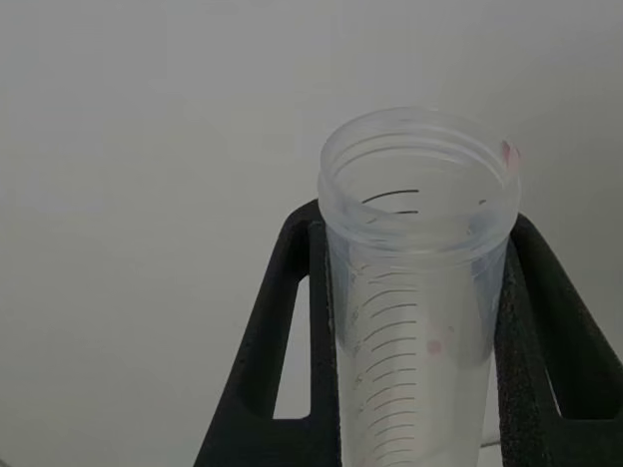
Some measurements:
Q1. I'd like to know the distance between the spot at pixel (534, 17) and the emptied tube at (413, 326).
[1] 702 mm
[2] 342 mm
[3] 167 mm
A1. 3

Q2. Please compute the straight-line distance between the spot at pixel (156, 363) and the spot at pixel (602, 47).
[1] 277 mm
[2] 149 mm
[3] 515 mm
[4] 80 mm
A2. 1

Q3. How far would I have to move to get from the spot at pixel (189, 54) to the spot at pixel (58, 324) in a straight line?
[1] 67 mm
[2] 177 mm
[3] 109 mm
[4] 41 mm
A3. 2

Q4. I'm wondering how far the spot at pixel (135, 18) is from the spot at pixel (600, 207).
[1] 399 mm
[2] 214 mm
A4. 2

